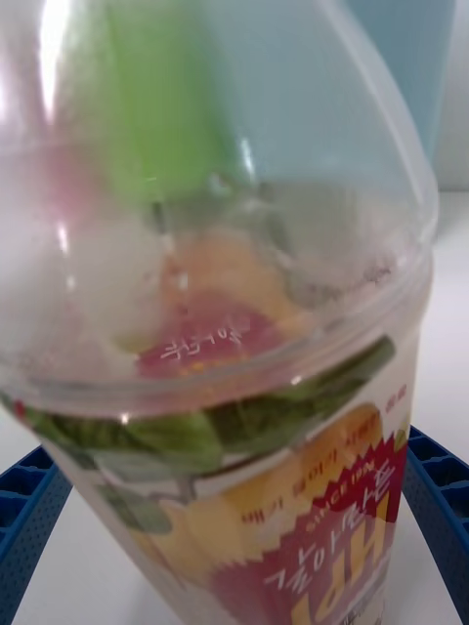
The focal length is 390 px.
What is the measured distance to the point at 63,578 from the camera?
0.161 m

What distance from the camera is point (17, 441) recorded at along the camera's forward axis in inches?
8.78

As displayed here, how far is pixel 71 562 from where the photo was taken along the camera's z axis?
0.542ft
